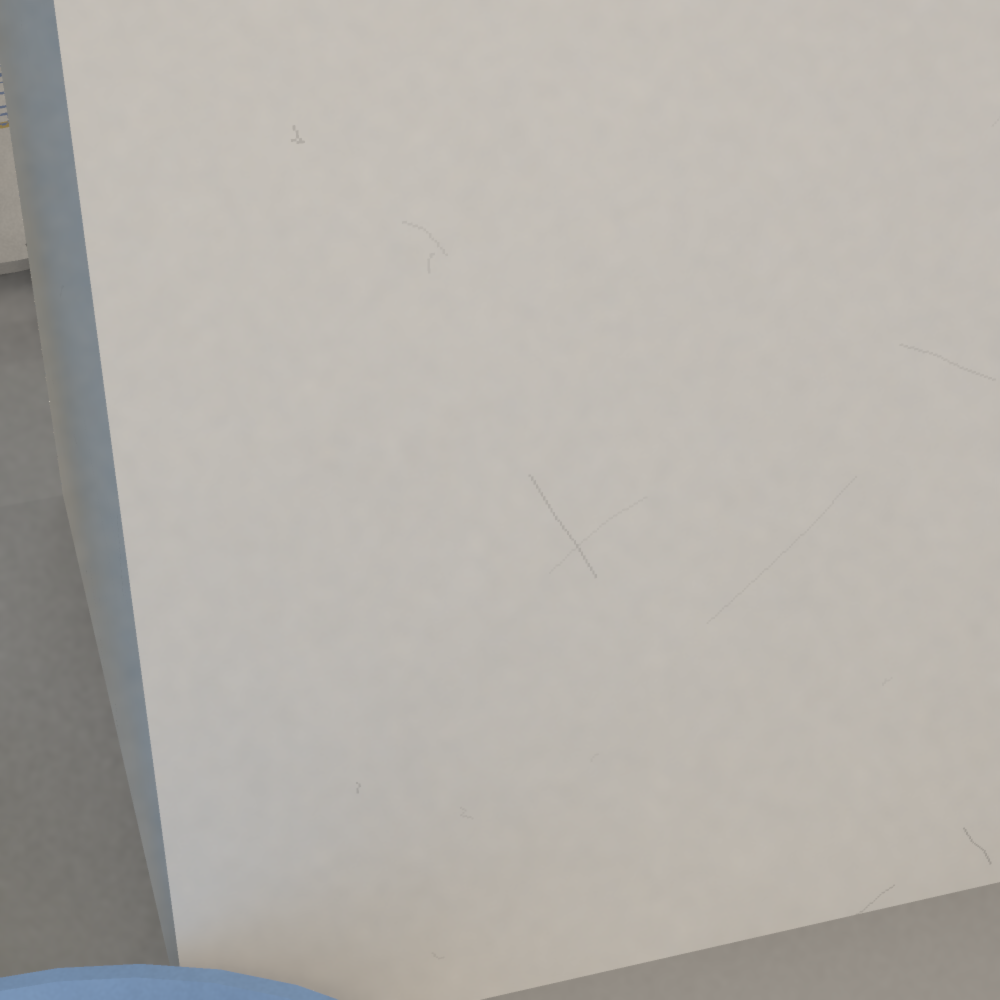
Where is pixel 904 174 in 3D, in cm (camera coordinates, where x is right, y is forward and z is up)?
(5.7, 28.2, 4.6)

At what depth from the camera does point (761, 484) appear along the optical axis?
299mm

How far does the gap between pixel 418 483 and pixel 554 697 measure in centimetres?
4.5

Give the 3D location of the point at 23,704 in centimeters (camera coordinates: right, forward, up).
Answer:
(-9.7, 40.9, -4.2)

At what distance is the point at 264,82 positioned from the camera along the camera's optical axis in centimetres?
24.9

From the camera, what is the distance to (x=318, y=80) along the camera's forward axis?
251 millimetres

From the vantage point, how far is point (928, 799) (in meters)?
0.339

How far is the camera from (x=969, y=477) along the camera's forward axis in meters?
0.310

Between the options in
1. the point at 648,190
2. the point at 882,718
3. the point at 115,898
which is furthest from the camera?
the point at 115,898

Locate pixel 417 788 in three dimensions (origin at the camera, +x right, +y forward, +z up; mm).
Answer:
(-13, 306, -44)

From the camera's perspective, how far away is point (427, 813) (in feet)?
1.014

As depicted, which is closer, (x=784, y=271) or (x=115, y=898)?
(x=784, y=271)

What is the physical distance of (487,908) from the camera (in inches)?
12.66

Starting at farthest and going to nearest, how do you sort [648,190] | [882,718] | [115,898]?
[115,898]
[882,718]
[648,190]

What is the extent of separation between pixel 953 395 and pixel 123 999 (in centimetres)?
15.4

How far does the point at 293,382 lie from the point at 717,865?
0.118 m

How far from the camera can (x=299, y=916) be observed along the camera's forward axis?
311mm

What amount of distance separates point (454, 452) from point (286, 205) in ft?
0.146

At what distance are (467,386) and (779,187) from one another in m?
0.051

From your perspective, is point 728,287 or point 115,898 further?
point 115,898

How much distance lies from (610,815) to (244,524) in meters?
0.083

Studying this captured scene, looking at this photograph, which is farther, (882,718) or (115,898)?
(115,898)

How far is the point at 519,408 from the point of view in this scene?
0.281 meters
